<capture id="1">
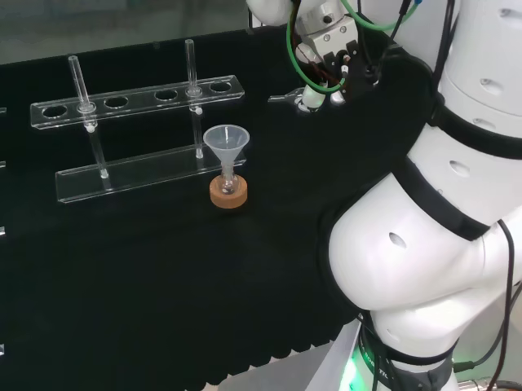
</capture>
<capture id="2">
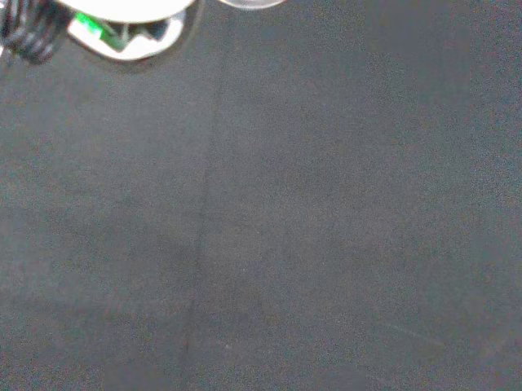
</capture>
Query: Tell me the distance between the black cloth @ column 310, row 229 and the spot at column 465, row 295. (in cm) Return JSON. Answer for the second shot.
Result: {"value_cm": 12}
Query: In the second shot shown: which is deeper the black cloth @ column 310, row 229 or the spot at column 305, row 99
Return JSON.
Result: {"value": "spot at column 305, row 99"}
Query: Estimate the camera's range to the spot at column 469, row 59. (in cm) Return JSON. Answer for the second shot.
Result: {"value_cm": 50}
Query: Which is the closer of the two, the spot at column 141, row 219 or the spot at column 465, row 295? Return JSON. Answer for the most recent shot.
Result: {"value": "spot at column 141, row 219"}
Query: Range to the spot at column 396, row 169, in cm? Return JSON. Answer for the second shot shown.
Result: {"value_cm": 39}
